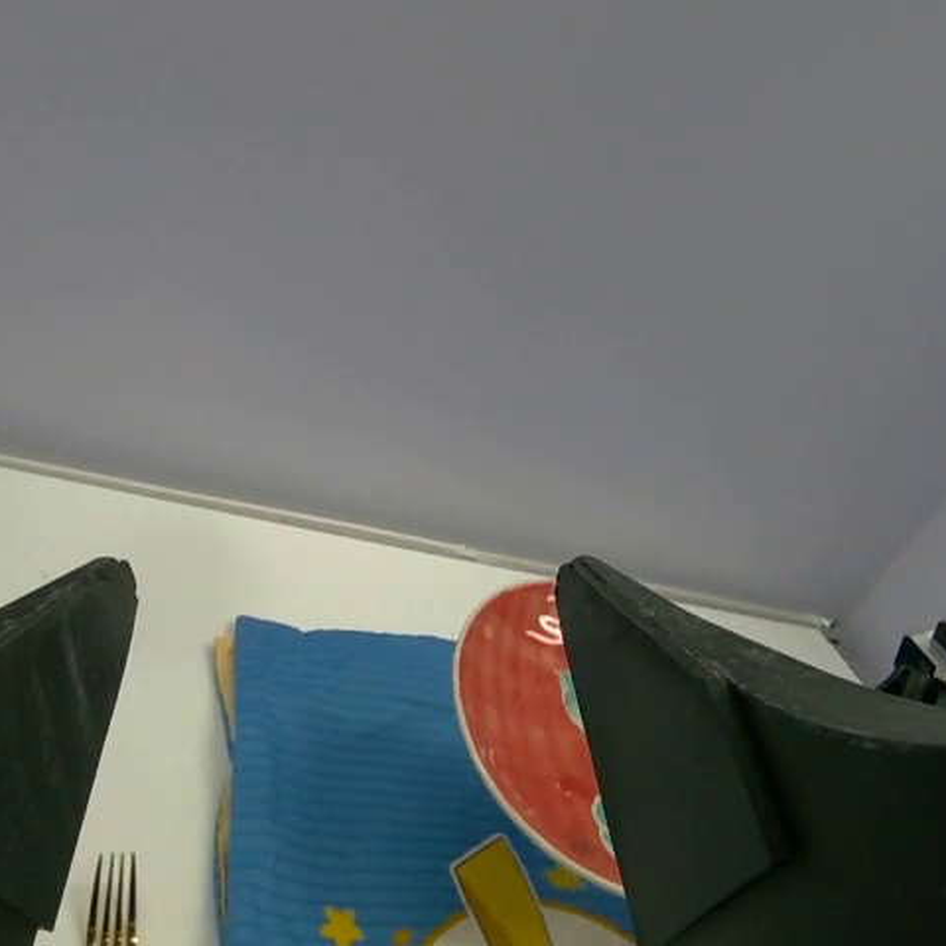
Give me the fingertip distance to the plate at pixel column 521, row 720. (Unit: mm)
~336 millimeters
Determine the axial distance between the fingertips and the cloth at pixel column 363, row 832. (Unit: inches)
~2.4 inches
